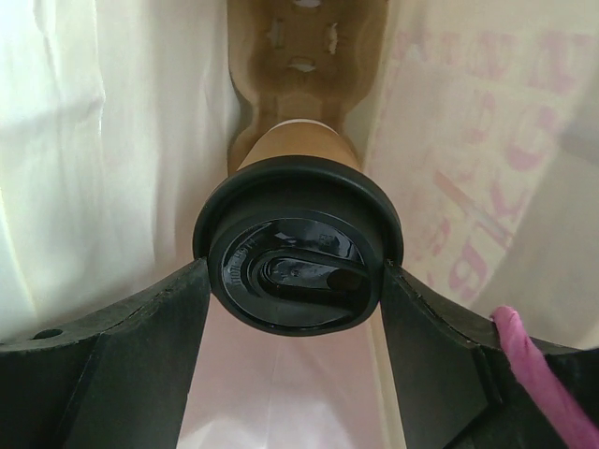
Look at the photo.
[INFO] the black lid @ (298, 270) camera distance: 14.7 centimeters
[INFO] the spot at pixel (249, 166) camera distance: 13.9 centimeters
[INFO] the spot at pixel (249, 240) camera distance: 13.9 centimeters
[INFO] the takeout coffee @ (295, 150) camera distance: 15.2 centimeters
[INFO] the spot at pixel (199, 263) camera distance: 13.8 centimeters
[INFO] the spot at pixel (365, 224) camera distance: 13.3 centimeters
